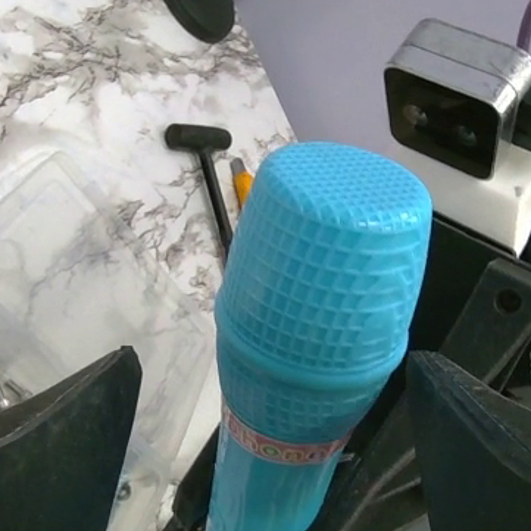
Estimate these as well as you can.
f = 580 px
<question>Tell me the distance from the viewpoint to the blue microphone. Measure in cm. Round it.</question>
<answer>11</answer>
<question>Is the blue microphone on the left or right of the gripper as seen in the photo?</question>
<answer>right</answer>
